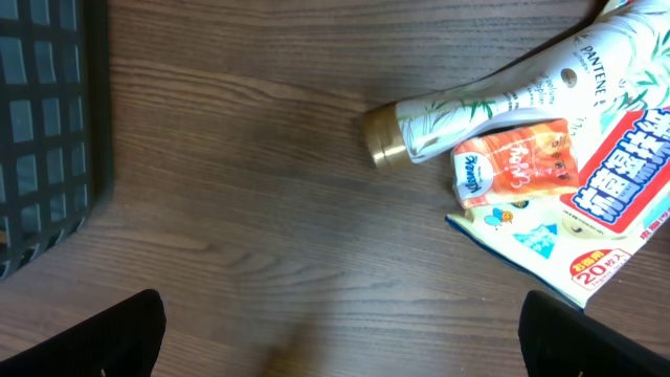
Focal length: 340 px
Would the white Pantene tube survive a crop that discards everything to the right of the gripper?
Answer:
no
In a 180-degree rotated copy of this photo, is the gripper to the left of the white Pantene tube?
Answer:
no
If this photo were rotated 90 degrees clockwise, would the packet at x=515, y=165 end up nearer the bottom or top?
Answer:
bottom
